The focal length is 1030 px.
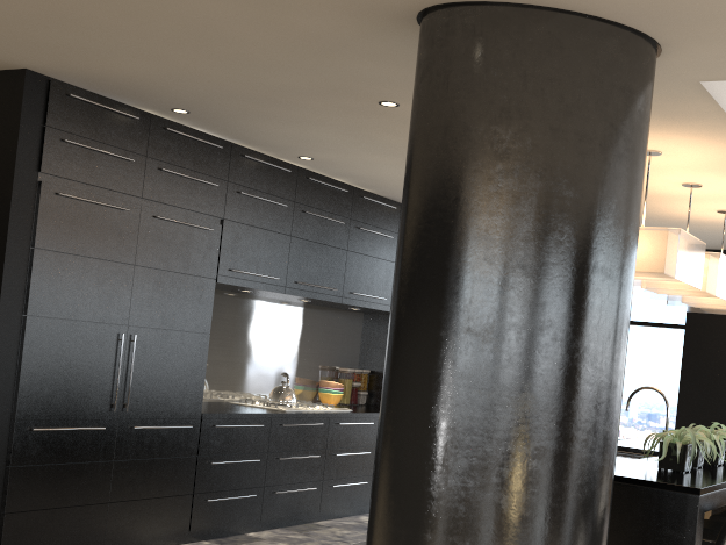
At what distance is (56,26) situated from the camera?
4371 mm

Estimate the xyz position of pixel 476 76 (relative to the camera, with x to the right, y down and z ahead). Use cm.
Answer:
(38, -66, 347)

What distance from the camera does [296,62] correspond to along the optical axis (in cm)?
450

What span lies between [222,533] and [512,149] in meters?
4.05

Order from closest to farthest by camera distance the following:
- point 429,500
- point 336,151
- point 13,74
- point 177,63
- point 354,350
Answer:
point 429,500 → point 177,63 → point 13,74 → point 336,151 → point 354,350

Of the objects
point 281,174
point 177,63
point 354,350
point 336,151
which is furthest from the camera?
point 354,350

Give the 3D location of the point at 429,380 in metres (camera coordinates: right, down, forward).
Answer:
(0.22, 0.36, 3.41)

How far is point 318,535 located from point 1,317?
289cm

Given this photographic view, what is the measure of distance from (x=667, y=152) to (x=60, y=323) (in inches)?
130

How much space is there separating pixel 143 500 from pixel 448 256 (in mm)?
3261

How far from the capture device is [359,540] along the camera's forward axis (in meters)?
6.94

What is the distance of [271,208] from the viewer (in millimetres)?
6848

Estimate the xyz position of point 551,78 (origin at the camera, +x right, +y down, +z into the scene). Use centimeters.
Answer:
(63, -65, 345)

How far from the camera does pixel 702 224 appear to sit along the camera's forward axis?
7738mm

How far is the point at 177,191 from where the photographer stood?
608cm

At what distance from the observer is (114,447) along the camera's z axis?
226 inches

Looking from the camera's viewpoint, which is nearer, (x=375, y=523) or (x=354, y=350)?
(x=375, y=523)

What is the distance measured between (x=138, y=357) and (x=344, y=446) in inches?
92.8

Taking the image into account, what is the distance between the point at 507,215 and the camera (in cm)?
341

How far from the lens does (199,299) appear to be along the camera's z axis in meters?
6.28

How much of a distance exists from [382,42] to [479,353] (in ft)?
4.55

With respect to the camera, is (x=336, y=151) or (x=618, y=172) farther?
(x=336, y=151)

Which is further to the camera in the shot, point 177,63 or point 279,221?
point 279,221
